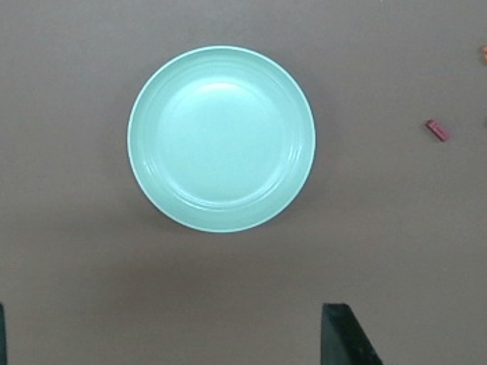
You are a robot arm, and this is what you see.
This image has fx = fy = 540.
| lateral move to align with the green plate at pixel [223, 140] | right: 4 centimetres |
| the green plate depth along approach from the fingertips | 42 centimetres |
